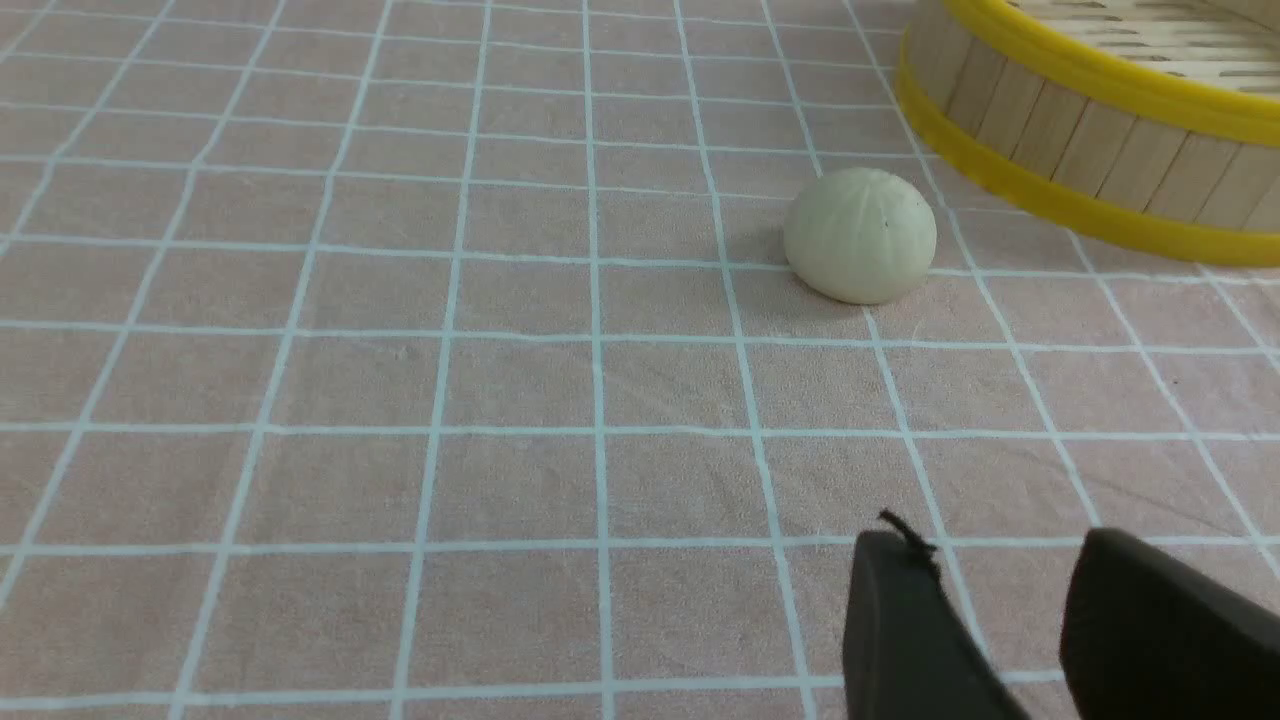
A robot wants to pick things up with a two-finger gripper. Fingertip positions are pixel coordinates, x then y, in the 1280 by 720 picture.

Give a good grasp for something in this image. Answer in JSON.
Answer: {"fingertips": [[746, 236], [958, 278]]}

